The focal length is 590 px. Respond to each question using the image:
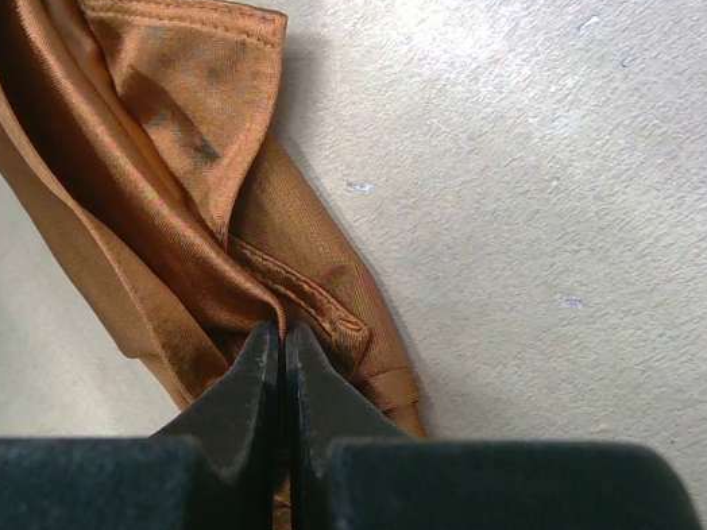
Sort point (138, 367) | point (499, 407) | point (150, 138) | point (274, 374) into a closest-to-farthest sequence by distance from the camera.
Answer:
point (274, 374) → point (499, 407) → point (150, 138) → point (138, 367)

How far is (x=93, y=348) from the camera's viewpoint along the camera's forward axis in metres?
0.20

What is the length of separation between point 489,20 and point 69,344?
0.583ft

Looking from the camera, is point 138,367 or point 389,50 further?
point 138,367

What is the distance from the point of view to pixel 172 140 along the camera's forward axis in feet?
0.52

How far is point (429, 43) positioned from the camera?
0.14m

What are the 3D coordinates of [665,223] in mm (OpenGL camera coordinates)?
(59, 8, -118)

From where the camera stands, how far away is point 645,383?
0.12 metres

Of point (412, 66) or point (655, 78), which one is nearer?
point (655, 78)

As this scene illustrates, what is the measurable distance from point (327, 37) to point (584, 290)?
84 mm

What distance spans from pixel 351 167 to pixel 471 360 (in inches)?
2.15

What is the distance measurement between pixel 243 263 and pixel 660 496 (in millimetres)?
128

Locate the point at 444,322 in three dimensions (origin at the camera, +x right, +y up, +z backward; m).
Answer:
(0.021, -0.014, -0.141)

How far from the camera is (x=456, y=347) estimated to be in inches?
5.51

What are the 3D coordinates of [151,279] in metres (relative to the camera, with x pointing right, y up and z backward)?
(-0.054, -0.004, -0.152)

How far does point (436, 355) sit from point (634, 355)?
0.04m

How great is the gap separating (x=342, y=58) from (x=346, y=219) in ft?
0.13

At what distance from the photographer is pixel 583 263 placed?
0.12 meters

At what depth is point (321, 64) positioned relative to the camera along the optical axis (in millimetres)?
148

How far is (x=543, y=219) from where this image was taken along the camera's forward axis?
0.13 m

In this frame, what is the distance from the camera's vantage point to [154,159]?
0.15m

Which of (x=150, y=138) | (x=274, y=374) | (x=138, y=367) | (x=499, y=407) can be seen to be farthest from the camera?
(x=138, y=367)

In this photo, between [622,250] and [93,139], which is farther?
[93,139]
